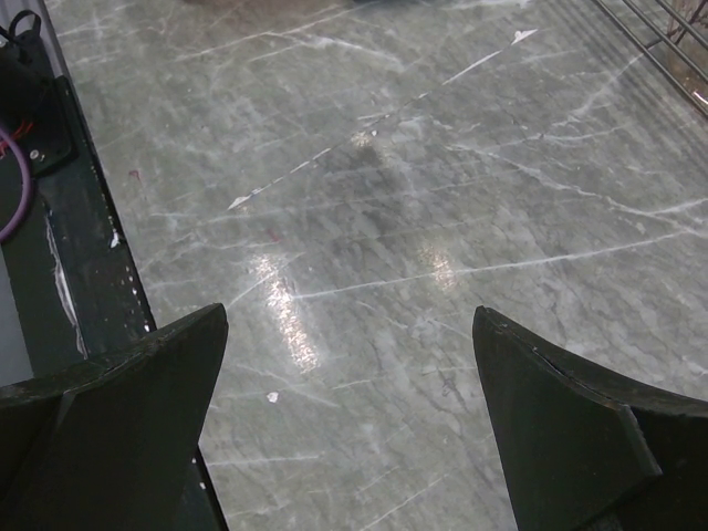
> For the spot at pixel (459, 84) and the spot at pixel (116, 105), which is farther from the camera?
The spot at pixel (116, 105)
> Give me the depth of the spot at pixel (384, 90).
Approximately 16.0 inches
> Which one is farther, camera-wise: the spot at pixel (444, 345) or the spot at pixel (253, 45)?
The spot at pixel (253, 45)
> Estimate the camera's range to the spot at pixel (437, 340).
Approximately 13.2 inches
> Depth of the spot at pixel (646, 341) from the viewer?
Approximately 12.1 inches
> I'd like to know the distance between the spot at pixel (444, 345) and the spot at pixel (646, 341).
Approximately 5.6 inches
